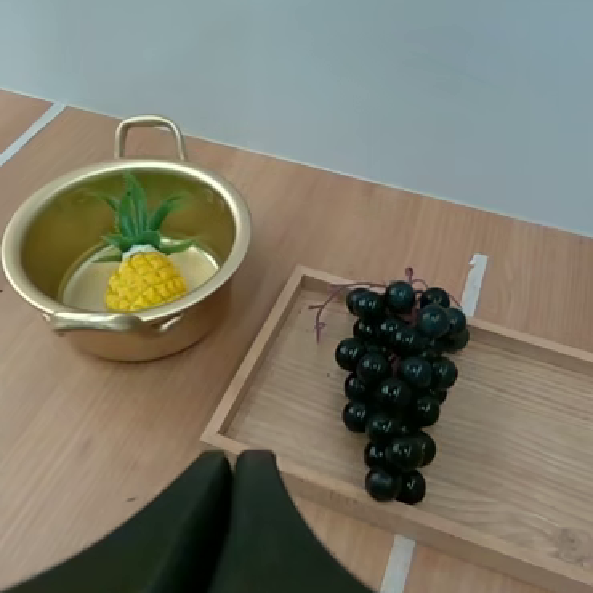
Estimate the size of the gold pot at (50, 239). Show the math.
Real span: about 16.0 cm
Opposite edges: (65, 175), (208, 329)
Span in pixels = sqrt((208 - 65)^2 + (329 - 175)^2) = 210 px
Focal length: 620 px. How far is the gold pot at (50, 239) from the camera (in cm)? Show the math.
Depth = focal length * real span / span in pixels = 620 * 16.0 / 210 = 47.2 cm
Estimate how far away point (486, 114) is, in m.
0.490
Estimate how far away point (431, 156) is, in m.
0.538
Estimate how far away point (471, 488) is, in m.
0.376
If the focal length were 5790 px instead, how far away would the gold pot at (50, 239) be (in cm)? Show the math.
Depth = focal length * real span / span in pixels = 5790 * 16.0 / 210 = 441.1 cm
